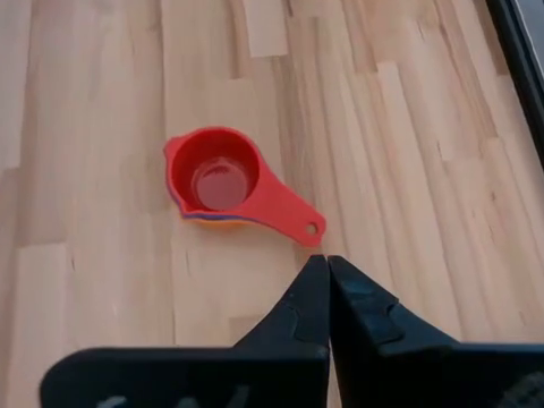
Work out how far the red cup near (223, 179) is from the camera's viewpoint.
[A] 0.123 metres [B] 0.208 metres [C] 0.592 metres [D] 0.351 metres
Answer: [D] 0.351 metres
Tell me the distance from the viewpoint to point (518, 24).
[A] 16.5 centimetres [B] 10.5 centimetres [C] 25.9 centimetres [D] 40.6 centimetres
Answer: [D] 40.6 centimetres
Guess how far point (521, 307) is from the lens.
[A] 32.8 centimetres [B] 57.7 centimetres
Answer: [A] 32.8 centimetres
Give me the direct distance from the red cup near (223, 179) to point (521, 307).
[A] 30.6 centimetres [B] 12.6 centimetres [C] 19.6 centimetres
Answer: [A] 30.6 centimetres
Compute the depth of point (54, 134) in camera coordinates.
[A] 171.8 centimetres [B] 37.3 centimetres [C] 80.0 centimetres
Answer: [B] 37.3 centimetres
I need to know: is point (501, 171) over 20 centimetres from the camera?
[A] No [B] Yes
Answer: [B] Yes
